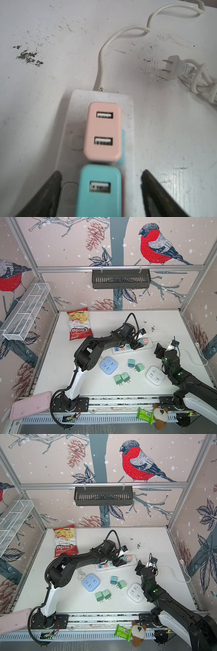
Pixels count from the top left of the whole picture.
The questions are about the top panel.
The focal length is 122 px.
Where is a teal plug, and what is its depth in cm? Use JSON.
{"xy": [99, 189], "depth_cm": 7.2}
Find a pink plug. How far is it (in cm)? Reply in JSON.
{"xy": [103, 131], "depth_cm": 8.5}
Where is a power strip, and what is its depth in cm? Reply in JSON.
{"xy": [128, 120], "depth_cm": 13.9}
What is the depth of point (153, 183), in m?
0.077
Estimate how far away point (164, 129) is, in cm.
16.8
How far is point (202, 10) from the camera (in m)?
0.293
